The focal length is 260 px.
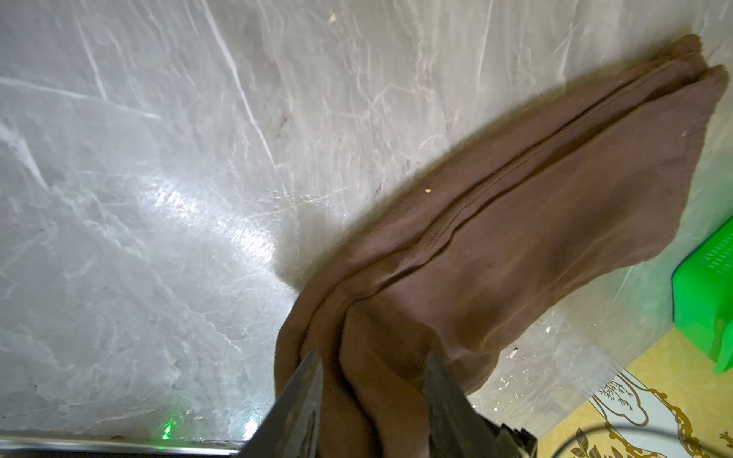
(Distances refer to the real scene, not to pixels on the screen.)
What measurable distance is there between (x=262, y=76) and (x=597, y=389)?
0.894 meters

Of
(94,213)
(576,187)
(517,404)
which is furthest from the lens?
(517,404)

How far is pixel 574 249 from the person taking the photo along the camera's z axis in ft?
0.880

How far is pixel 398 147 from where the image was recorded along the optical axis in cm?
17.1

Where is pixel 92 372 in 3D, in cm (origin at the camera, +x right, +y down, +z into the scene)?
(-19.2, 9.7, 17.7)

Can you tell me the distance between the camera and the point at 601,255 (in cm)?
29.5

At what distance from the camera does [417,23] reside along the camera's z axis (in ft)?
0.469

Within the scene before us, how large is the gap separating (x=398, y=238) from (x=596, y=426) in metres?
0.846

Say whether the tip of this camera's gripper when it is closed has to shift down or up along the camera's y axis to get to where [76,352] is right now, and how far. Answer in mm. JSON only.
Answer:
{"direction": "down", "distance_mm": 29}

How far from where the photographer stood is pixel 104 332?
16.7 cm

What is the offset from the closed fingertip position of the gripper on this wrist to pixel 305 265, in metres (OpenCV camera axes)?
(-0.047, -0.021, 0.094)

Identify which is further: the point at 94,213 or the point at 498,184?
the point at 498,184

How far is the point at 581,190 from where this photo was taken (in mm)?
240

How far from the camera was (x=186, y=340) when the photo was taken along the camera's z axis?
7.39 inches

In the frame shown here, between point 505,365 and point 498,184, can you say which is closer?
point 498,184

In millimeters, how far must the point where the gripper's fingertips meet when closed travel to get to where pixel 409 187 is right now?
122

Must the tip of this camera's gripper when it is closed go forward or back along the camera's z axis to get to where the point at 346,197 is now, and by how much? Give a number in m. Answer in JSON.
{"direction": "forward", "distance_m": 0.080}

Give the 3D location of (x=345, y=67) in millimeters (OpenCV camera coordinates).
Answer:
(-13, -80, 142)

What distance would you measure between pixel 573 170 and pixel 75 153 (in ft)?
1.109

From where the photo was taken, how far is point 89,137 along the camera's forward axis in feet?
0.405

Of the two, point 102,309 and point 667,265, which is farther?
point 667,265

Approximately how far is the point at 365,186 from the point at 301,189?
0.043 metres

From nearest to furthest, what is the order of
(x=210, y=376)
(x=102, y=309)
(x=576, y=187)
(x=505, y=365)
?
(x=102, y=309) < (x=210, y=376) < (x=576, y=187) < (x=505, y=365)

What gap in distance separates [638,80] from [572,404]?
71.5 cm

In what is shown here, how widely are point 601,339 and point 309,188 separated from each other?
611 mm

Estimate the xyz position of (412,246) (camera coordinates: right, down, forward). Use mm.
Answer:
(35, 18, 203)

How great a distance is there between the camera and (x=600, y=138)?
21.7cm
